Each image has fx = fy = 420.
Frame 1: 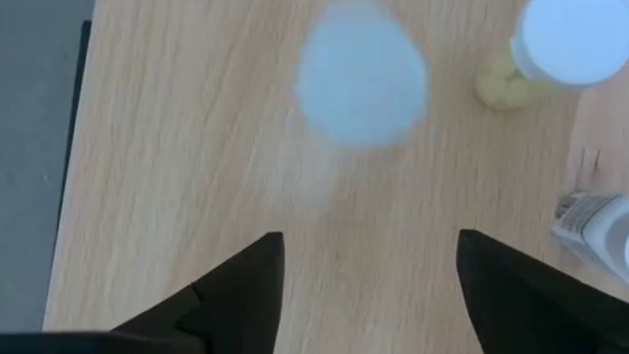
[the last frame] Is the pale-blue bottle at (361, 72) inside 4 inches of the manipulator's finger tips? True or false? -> True
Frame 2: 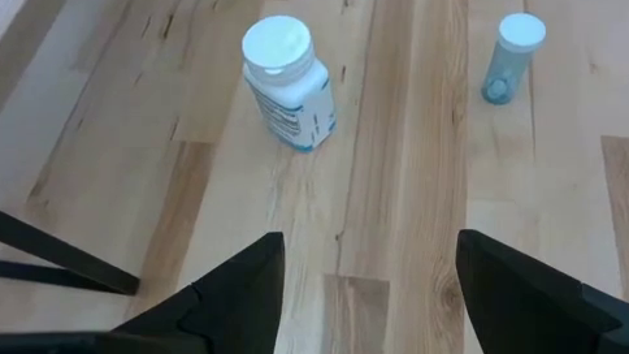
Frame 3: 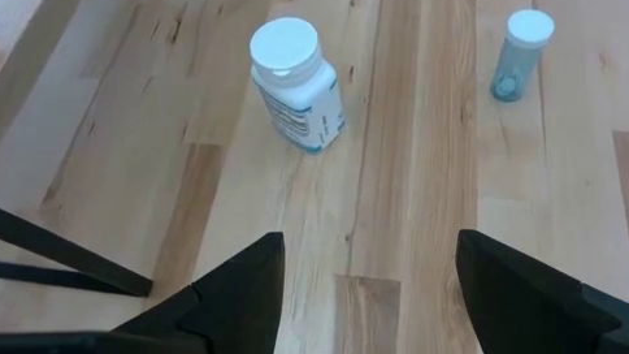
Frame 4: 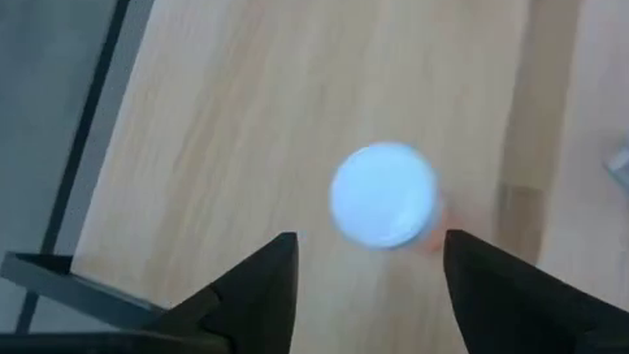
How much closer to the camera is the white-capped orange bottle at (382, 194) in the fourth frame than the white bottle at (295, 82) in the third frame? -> 5.3 inches
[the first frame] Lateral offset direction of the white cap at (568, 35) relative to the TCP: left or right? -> Right
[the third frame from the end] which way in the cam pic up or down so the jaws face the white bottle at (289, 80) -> Up
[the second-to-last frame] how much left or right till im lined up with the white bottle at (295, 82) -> 1.2 inches left
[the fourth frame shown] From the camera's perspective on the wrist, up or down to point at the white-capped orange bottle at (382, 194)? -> Up
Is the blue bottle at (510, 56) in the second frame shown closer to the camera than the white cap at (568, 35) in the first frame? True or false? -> False
